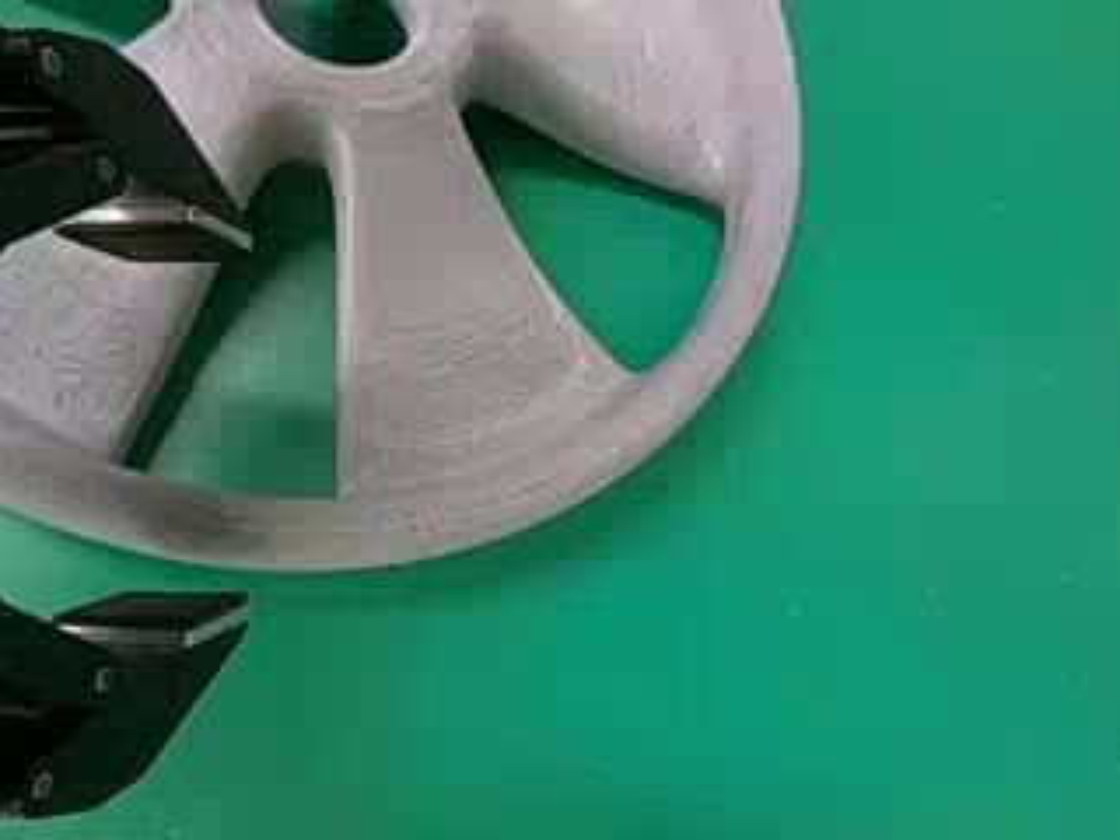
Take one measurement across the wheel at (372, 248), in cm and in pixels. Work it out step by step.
Real span ≈ 12.7 cm
Endpoints: (372, 68), (372, 565)
Apparent span = 565 - 68 = 497 px
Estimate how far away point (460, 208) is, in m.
0.21
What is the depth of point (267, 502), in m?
0.18
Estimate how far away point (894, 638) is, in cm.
27.0
